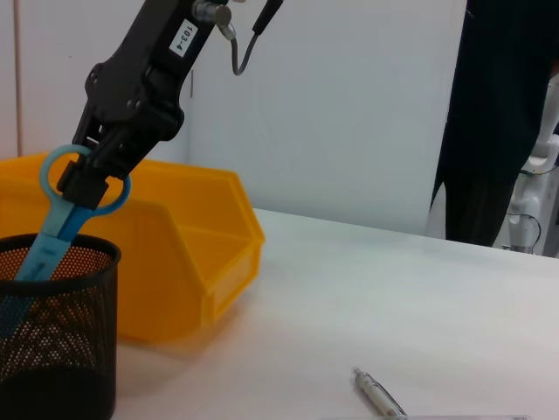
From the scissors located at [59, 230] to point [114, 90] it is 9.0 centimetres.
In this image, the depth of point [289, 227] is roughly 75.9 centimetres.
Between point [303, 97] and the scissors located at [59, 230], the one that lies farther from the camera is point [303, 97].
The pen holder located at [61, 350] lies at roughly 29.2 centimetres from the camera.
